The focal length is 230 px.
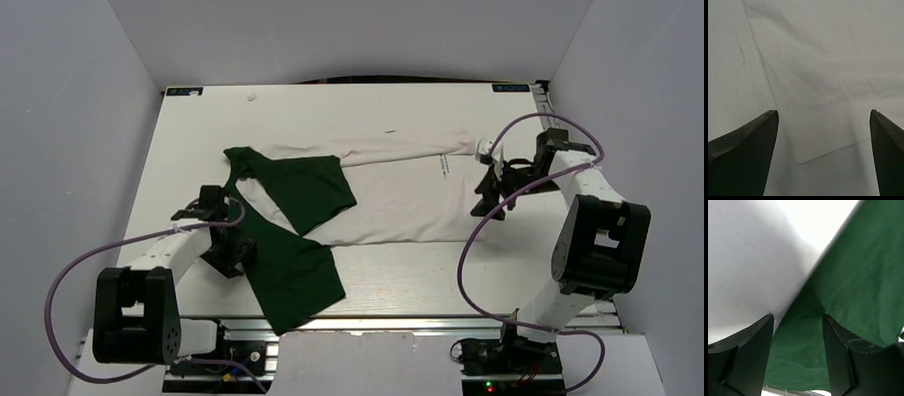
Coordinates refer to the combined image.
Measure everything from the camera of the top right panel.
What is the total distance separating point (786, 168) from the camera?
24.3 centimetres

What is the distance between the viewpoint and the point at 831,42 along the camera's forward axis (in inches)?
9.15

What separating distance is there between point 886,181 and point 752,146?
64 mm

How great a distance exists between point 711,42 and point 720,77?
3.9cm

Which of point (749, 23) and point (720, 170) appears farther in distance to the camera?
point (749, 23)

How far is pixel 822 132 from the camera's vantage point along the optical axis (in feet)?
0.772

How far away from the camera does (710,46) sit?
257 millimetres

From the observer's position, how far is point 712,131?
0.846 ft

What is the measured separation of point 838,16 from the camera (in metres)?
0.231

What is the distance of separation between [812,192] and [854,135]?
72mm

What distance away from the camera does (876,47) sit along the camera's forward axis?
0.224 meters

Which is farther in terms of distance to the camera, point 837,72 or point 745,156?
point 837,72

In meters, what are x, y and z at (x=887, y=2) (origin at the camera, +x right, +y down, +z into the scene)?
(0.082, -0.097, 0.221)

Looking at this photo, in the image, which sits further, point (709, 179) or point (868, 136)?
point (868, 136)

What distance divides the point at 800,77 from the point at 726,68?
8.1cm

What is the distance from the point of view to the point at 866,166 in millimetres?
228

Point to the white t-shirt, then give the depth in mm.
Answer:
(880, 35), 223 mm

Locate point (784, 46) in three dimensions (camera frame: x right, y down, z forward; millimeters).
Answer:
(-21, -53, 242)
